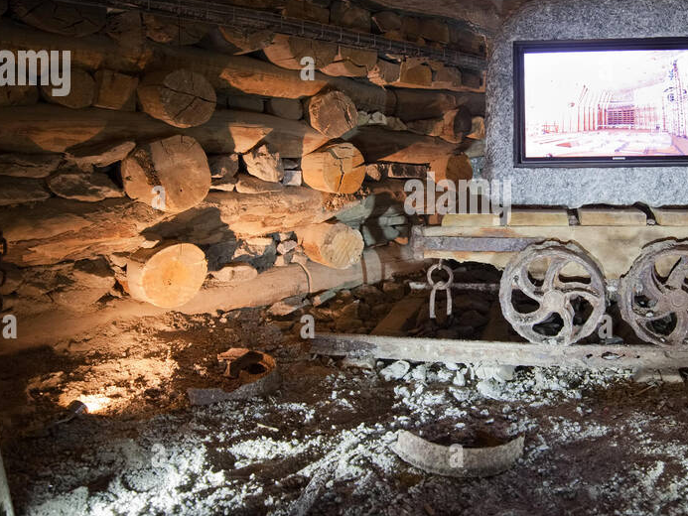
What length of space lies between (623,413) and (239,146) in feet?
13.5

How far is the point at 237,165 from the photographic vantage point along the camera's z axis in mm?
5704

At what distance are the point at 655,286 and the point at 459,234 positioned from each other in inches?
58.2

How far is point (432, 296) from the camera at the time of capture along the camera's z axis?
4632 millimetres

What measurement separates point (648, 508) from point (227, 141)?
4578 millimetres

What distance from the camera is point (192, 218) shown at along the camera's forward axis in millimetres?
5583

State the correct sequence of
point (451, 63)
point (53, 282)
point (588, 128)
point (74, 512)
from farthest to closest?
point (451, 63) → point (53, 282) → point (588, 128) → point (74, 512)

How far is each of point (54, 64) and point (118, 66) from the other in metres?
0.44

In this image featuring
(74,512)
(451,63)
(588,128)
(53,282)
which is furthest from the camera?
(451,63)

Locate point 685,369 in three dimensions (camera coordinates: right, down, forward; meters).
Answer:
(2.64, 0.87, 3.99)

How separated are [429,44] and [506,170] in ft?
9.56

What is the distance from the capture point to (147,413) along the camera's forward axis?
13.8ft

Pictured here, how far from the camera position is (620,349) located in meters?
3.80

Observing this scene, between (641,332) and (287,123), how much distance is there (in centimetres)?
394

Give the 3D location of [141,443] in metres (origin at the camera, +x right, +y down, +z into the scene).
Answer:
(-1.16, 1.11, 3.75)

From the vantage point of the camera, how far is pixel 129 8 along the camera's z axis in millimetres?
4857

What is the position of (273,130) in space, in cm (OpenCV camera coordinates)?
(-64, -126, 583)

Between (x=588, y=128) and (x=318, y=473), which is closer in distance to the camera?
(x=318, y=473)

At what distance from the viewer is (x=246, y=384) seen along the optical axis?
14.1 ft

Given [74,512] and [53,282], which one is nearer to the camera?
[74,512]

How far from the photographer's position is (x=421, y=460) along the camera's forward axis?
124 inches

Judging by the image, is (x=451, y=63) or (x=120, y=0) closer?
(x=120, y=0)

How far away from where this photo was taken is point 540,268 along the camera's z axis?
179 inches
